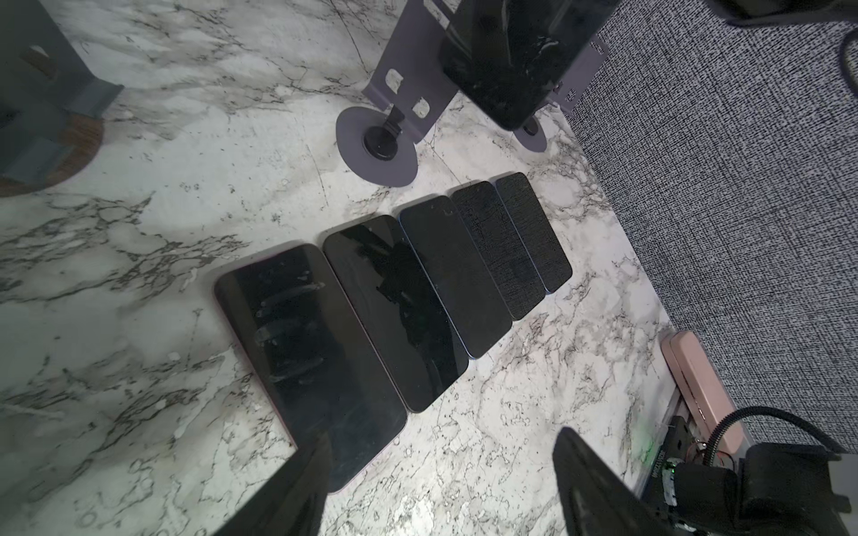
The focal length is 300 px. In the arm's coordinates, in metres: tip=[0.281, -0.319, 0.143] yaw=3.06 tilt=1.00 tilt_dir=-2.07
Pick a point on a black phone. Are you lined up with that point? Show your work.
Black phone: pixel (478, 202)
Going straight down, the gripper lands at: (328, 431)
Offset right in the image ≈ 0.129 m
Offset up in the image ≈ 0.212 m
Image right, in the arm's axes = (cos(yaw), sin(yaw)) = (cos(3.06), sin(3.06)) = (-0.997, 0.082)
Image up, in the arm's axes = (-sin(yaw), cos(yaw)) = (-0.082, -0.997)
Move = offset right × image right + offset up × image up = 0.129 × (-0.997, 0.082) + 0.212 × (-0.082, -0.997) = (-0.146, -0.201) m
Target = tip + move = (0.281, -0.319) + (-0.146, -0.201) = (0.135, -0.520) m
Distance to move = √((-0.146)² + (-0.201)²) = 0.248 m
Lined up (within 0.02 m)? 0.248 ≥ 0.02, so no
